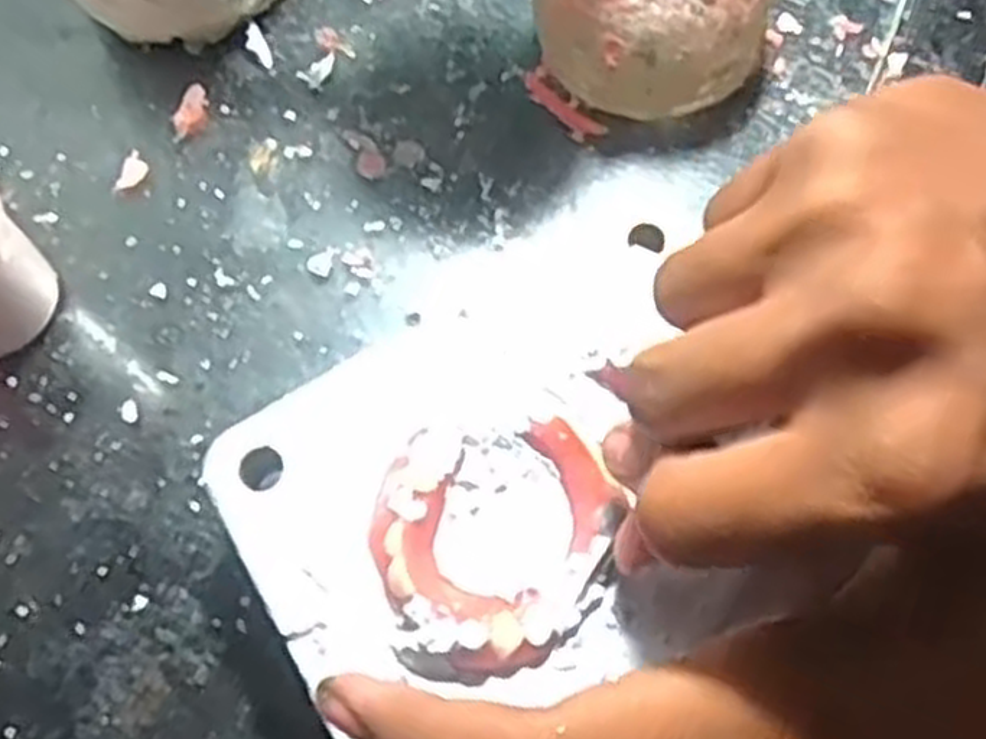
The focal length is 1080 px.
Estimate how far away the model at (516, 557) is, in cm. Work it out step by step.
Edges: (472, 434), (472, 687)
Physical span ≈ 6.0 cm
Apparent span = 687 − 434 = 253 px
Depth = focal length × physical span ÷ apparent span = 1080 × 6.0 ÷ 253 = 25.6 cm
